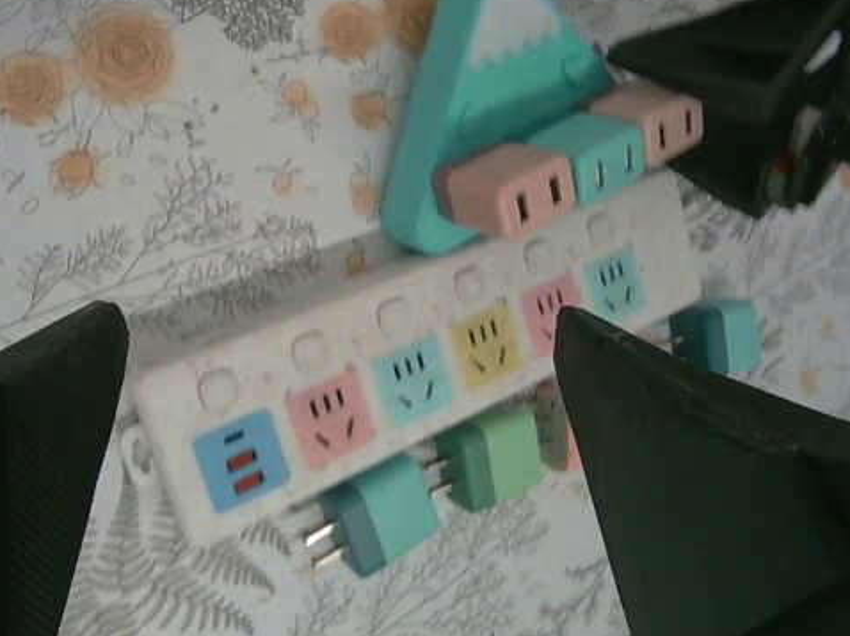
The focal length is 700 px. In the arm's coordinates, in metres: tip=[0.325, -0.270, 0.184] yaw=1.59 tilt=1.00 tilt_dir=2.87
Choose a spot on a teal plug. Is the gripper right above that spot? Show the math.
Teal plug: pixel (383, 512)
Going straight down, the gripper lands at: (184, 298)
Error right in the picture ≈ 0.086 m
Error up in the picture ≈ -0.097 m
Picture right, in the arm's axes = (cos(yaw), sin(yaw)) = (cos(1.59), sin(1.59)) = (-0.019, 1.000)
Picture up, in the arm's axes = (-sin(yaw), cos(yaw)) = (-1.000, -0.019)
Move = error right * picture right + error up * picture up = 0.086 * (-0.019, 1.000) + (-0.097) * (-1.000, -0.019) = (0.095, 0.088) m
New position = tip + move = (0.325, -0.270) + (0.095, 0.088) = (0.420, -0.182) m
Length of the move = sqrt(0.095^2 + 0.088^2) = 0.129 m
Lined up (within 0.02 m)? 0.129 >= 0.02, so no
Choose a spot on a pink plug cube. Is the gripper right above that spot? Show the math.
Pink plug cube: pixel (667, 114)
Going straight down, the gripper lands at: (184, 298)
Error right in the picture ≈ 0.195 m
Error up in the picture ≈ 0.080 m
Picture right, in the arm's axes = (cos(yaw), sin(yaw)) = (cos(1.59), sin(1.59)) = (-0.019, 1.000)
Picture up, in the arm's axes = (-sin(yaw), cos(yaw)) = (-1.000, -0.019)
Move = error right * picture right + error up * picture up = 0.195 * (-0.019, 1.000) + 0.080 * (-1.000, -0.019) = (-0.084, 0.193) m
New position = tip + move = (0.325, -0.270) + (-0.084, 0.193) = (0.241, -0.077) m
Length of the move = sqrt((-0.084)^2 + 0.193^2) = 0.210 m
Lined up (within 0.02 m)? 0.210 >= 0.02, so no
